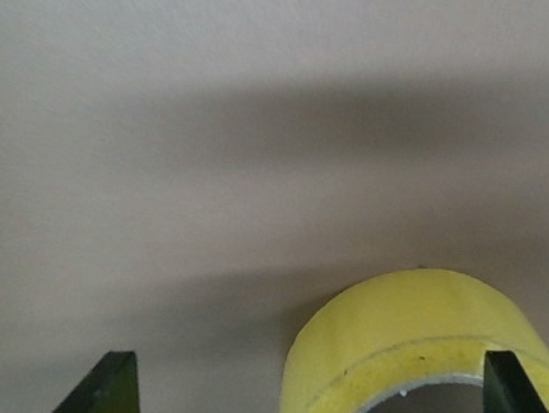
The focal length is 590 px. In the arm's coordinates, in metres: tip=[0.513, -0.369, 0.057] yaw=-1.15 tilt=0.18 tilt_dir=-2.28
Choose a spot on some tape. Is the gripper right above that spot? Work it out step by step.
Tape: at (402, 331)
Going straight down, the gripper lands at: (309, 268)
Error right in the picture ≈ 0.030 m
Error up in the picture ≈ -0.005 m
Picture right, in the arm's axes = (cos(yaw), sin(yaw)) = (cos(-1.15), sin(-1.15)) = (0.408, -0.913)
Picture up, in the arm's axes = (-sin(yaw), cos(yaw)) = (0.913, 0.408)
Move = error right * picture right + error up * picture up = 0.030 * (0.408, -0.913) + (-0.005) * (0.913, 0.408) = (0.008, -0.029) m
Target = tip + move = (0.513, -0.369) + (0.008, -0.029) = (0.521, -0.398) m
Distance to move = sqrt(0.008^2 + (-0.029)^2) = 0.030 m
Lined up (within 0.02 m)? 0.030 >= 0.02, so no
